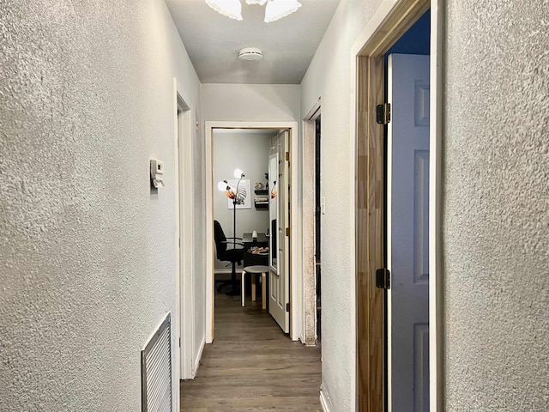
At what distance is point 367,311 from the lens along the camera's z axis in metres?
1.98

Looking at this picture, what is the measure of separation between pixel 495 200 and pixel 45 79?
959 millimetres

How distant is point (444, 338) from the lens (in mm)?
1069

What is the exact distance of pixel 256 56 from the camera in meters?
3.03

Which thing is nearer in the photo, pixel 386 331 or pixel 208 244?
pixel 386 331

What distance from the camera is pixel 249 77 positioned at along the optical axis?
3.72 metres

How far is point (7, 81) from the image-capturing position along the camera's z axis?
0.74m

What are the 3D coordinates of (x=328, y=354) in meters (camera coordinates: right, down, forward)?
(0.34, 0.95, 2.69)

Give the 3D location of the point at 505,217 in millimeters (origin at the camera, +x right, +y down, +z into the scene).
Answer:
(446, 22, 816)

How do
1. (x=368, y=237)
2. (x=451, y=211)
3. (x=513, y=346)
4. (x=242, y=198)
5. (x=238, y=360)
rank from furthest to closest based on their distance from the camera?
(x=242, y=198) > (x=238, y=360) > (x=368, y=237) > (x=451, y=211) > (x=513, y=346)

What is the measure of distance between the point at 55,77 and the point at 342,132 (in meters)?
1.56

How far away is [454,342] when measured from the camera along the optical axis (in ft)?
3.35

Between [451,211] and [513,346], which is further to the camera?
[451,211]

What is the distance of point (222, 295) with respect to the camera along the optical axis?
5848 mm

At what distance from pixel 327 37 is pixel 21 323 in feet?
7.88

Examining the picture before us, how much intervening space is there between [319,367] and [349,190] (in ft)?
6.19

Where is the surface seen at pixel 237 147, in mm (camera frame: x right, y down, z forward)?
(-611, -962, 6922)

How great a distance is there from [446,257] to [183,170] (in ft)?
7.95

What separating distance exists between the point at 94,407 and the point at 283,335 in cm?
314

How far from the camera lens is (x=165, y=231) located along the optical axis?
2232mm

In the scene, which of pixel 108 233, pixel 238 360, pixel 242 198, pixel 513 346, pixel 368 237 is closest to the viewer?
pixel 513 346

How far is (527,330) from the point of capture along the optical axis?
2.47 ft

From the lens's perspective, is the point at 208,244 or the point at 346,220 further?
the point at 208,244
